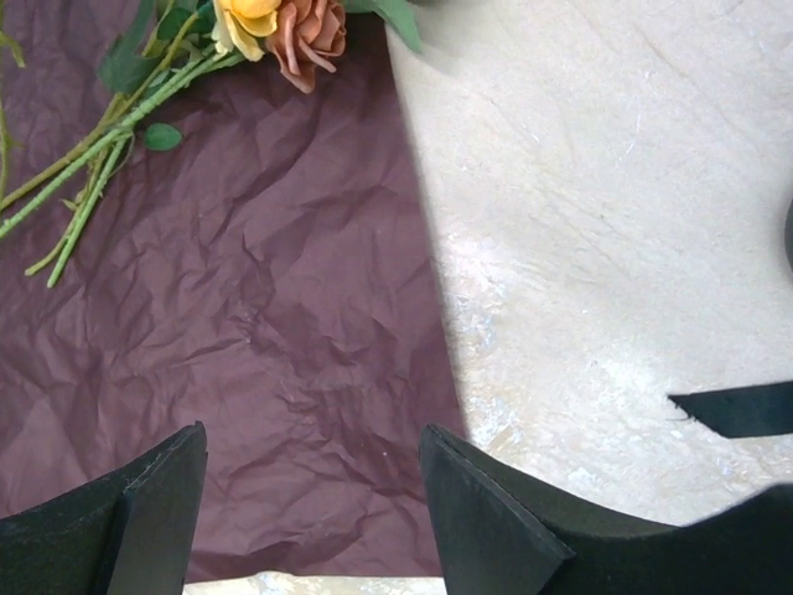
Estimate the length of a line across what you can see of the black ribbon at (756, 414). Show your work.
Actual size ≈ 2.5 cm
Endpoints: (753, 386), (760, 436)
Apparent size = √((760 − 753)² + (436 − 386)²) = 50 px
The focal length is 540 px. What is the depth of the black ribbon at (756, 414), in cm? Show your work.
Depth = focal length × actual size ÷ apparent size = 540 × 2.5 ÷ 50 = 27.0 cm
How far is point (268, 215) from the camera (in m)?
0.35
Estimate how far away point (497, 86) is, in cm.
29.7
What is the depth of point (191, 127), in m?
0.37
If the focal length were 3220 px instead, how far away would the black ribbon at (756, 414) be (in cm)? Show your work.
Depth = focal length × actual size ÷ apparent size = 3220 × 2.5 ÷ 50 = 161.0 cm
